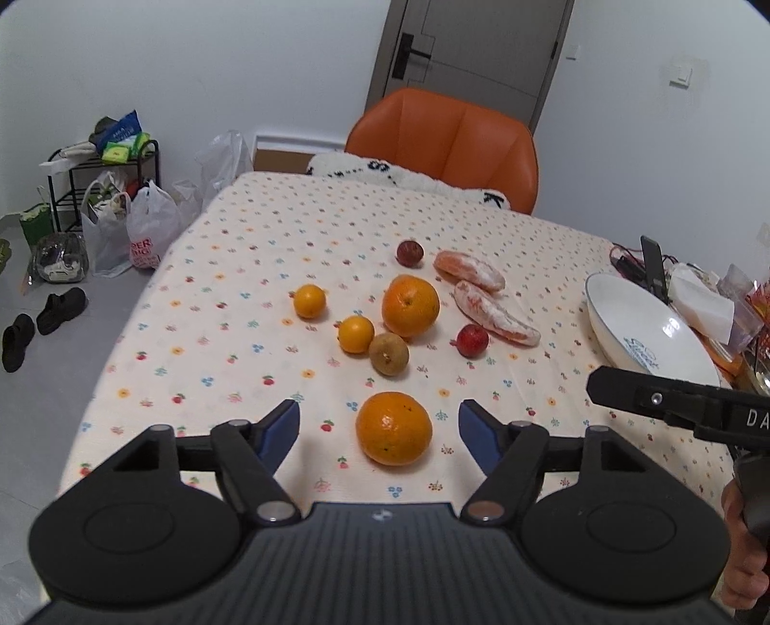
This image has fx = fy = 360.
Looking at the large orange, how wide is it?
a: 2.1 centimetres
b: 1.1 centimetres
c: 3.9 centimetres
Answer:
c
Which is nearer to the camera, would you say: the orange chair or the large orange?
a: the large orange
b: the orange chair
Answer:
a
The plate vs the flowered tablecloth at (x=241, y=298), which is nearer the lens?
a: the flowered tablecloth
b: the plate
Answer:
a
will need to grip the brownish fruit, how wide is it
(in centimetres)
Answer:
2.7 centimetres.
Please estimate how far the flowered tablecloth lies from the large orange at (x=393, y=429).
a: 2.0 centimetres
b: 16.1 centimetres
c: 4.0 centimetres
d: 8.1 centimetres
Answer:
b
